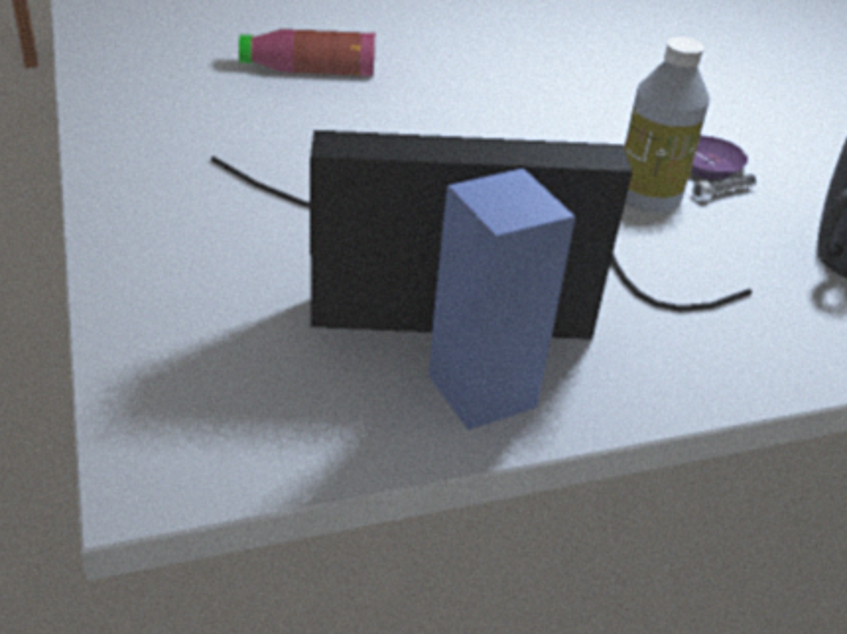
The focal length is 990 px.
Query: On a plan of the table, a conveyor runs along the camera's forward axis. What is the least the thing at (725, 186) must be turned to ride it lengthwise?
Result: 61°
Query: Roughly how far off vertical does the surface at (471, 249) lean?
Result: 0°
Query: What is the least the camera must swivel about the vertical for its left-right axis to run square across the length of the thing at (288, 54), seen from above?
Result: 85°
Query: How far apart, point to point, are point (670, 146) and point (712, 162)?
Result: 13.2cm
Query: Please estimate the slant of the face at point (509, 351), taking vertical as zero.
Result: 0°
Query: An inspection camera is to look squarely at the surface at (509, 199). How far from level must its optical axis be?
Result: 90°
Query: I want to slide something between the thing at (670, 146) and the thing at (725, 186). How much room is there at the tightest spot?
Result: 0.7cm
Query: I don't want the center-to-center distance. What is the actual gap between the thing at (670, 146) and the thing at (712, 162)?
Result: 2.1cm
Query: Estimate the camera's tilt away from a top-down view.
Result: 50°
